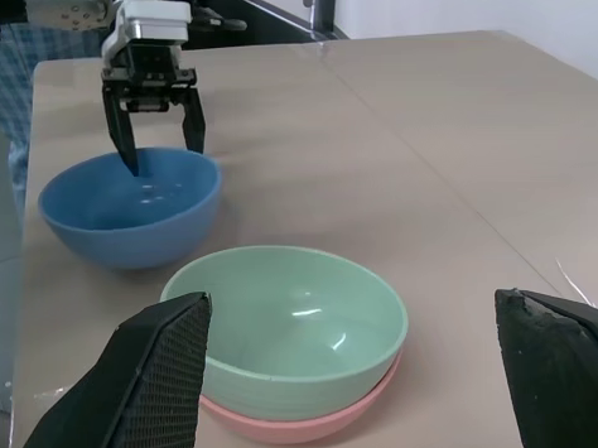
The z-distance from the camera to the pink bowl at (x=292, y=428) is two hundred thirty-six millimetres.
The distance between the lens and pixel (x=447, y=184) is four hundred ninety-eight millimetres.
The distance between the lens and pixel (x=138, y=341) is seventy-three millimetres.
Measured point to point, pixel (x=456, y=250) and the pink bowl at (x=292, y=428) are two hundred thirty-nine millimetres apart.
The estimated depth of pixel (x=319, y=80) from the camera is seven hundred one millimetres.
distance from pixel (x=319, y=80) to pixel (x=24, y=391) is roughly five hundred forty millimetres
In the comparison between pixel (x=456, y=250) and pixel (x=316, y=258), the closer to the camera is pixel (x=316, y=258).
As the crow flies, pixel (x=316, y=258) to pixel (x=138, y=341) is two hundred fifty-five millimetres.
